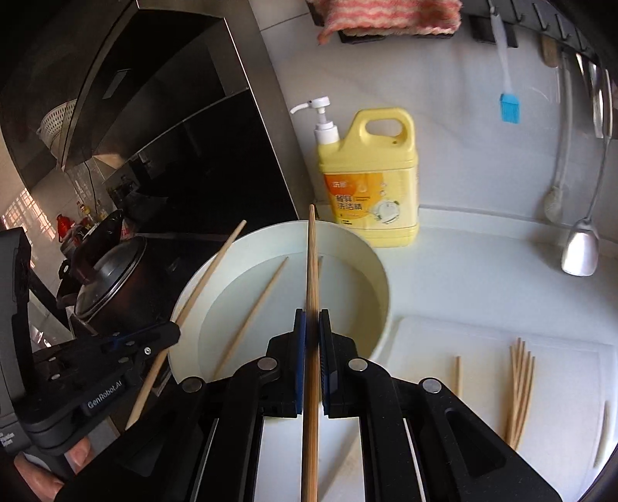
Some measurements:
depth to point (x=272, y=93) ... 298mm
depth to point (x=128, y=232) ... 850mm
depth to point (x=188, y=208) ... 523mm
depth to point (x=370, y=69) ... 249mm
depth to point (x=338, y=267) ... 343mm
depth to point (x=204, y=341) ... 308mm
